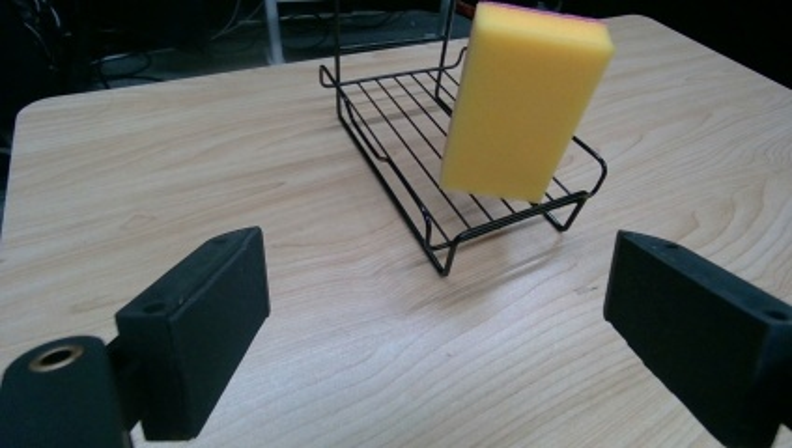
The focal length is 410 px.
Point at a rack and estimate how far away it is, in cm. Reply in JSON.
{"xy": [395, 107], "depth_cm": 39.6}
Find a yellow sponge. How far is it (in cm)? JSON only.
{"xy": [540, 51], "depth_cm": 20.0}
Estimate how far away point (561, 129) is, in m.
0.230
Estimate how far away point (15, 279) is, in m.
0.240
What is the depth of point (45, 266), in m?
0.248
